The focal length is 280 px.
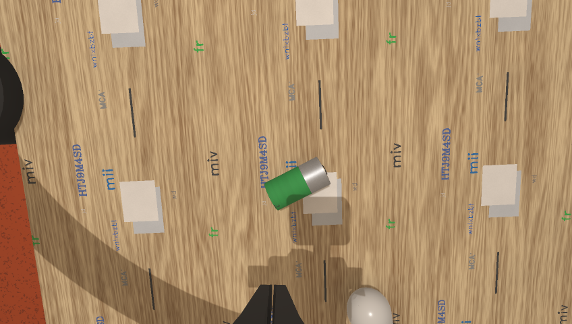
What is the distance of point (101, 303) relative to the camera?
25.9 cm

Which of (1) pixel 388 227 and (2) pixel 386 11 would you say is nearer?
(2) pixel 386 11

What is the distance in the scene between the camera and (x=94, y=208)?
248 mm

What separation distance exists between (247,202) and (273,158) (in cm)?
4.6

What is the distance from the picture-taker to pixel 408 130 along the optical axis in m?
0.242

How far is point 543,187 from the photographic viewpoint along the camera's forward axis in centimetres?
25.0

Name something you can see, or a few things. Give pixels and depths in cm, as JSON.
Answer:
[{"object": "bulb", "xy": [368, 307], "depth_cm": 22.8}, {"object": "battery", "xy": [297, 183], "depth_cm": 22.1}]

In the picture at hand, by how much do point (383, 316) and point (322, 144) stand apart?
0.151 metres

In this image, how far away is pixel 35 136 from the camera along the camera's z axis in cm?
23.9

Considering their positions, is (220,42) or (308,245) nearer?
(220,42)

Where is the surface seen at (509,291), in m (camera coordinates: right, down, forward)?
(0.213, 0.123, 0.262)

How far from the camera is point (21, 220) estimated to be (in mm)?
1094

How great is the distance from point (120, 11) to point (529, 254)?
0.423 meters

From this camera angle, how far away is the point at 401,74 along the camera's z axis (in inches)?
9.31

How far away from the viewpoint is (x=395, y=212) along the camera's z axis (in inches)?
9.90

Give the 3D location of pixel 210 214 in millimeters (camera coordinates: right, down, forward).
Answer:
(-69, 47, 250)

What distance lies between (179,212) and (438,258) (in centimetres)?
24.4
